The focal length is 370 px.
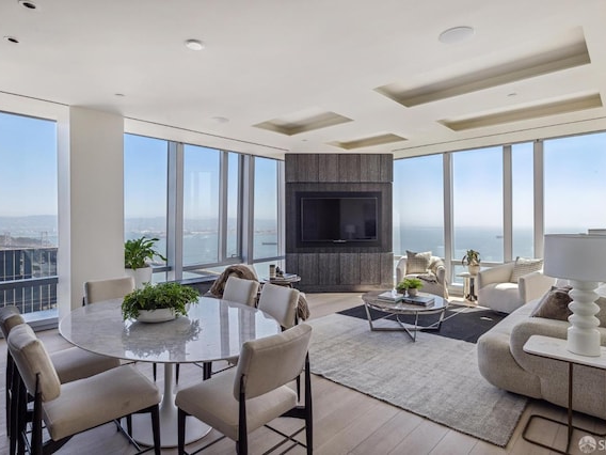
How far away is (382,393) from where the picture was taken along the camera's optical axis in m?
2.89

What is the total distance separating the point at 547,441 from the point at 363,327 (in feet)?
8.21

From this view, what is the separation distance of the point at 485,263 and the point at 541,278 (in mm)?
1556

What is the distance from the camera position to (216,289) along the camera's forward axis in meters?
4.45

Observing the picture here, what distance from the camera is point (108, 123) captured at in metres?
4.59

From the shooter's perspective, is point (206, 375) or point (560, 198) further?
point (560, 198)

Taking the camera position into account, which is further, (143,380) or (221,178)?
(221,178)

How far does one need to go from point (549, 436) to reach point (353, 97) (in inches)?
136

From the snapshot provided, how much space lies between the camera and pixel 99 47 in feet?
9.46

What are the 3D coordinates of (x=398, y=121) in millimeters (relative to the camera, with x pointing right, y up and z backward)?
(1321, 1466, -5024)

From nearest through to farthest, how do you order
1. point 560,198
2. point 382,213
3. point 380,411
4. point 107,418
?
point 107,418 < point 380,411 < point 560,198 < point 382,213

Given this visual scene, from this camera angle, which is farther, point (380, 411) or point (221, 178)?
point (221, 178)

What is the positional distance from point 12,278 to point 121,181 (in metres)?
1.77

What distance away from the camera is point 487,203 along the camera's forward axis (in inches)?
261

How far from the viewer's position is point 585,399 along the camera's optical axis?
242cm

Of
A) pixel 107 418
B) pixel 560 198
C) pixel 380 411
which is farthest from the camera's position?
pixel 560 198

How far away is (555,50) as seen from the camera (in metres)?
3.28

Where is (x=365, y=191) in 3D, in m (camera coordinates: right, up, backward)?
(1.23, 0.70, -7.14)

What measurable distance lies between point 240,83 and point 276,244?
15.2 feet

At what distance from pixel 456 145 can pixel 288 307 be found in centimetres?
503

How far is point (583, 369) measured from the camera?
242 cm

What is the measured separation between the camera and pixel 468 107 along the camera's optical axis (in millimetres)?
4332

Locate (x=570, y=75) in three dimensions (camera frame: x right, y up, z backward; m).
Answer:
(2.52, 1.43, -3.40)
